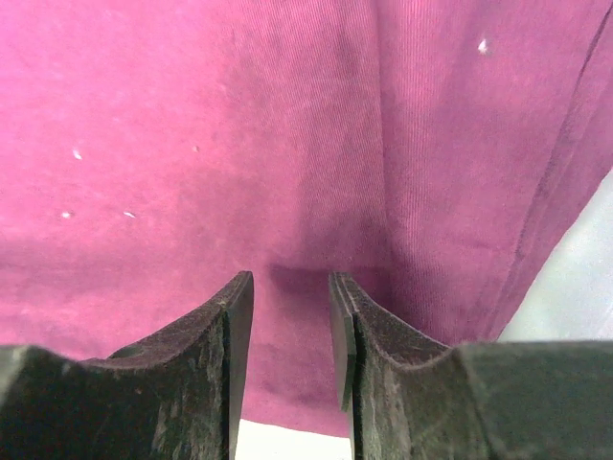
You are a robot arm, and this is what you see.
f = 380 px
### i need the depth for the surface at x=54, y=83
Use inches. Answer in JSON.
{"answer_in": 5.5}

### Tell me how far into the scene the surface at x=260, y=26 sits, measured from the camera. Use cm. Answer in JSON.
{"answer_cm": 12.8}

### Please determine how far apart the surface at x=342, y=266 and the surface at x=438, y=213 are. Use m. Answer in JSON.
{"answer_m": 0.046}

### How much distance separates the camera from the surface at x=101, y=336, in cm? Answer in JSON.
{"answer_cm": 18.0}

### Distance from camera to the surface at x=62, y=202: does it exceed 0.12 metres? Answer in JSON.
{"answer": true}

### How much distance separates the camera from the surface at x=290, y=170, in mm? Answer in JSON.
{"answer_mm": 145}

